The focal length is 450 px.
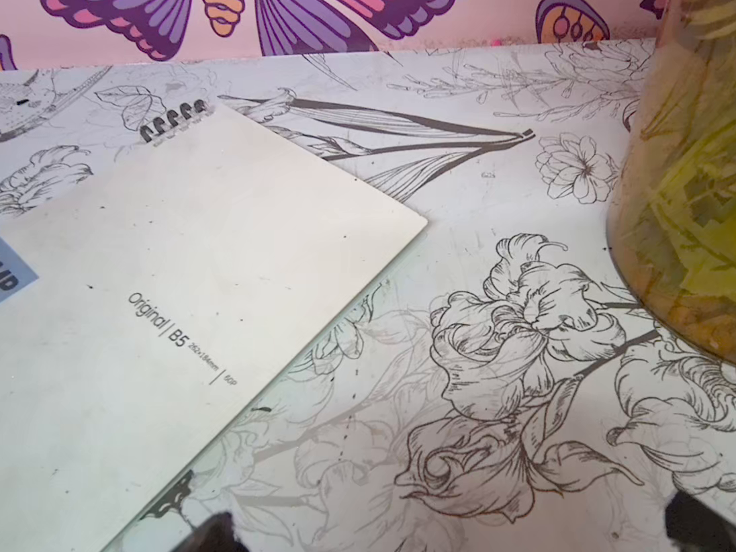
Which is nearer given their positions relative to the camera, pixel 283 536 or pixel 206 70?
pixel 283 536

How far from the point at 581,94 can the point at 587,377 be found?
0.746ft

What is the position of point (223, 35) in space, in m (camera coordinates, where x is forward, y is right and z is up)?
(0.414, -0.115, 0.188)

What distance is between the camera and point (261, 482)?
0.18 m

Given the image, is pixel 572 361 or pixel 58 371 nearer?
pixel 572 361

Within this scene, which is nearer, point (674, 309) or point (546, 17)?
point (674, 309)

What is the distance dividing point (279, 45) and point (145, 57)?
0.11 m

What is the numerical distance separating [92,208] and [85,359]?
0.331 feet

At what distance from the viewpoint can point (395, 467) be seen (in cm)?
17.9

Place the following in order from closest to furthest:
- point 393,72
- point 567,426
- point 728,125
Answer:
point 728,125
point 567,426
point 393,72

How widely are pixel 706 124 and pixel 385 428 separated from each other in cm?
16.8

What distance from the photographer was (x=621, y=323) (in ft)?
0.66

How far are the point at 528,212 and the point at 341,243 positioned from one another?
0.11 meters

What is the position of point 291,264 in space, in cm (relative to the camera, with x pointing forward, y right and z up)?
(24.6, -3.7, 0.5)

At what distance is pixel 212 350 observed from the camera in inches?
8.76

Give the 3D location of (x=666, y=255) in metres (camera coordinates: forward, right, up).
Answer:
(0.186, 0.137, 0.009)

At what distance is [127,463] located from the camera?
196 millimetres

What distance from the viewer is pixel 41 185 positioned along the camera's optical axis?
0.32m

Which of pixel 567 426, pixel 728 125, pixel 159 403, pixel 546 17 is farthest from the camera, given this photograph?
pixel 546 17

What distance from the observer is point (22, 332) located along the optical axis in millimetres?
243

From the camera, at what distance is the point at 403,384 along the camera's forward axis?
0.653ft

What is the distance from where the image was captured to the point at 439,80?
35.1 cm

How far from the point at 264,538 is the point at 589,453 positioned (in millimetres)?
126
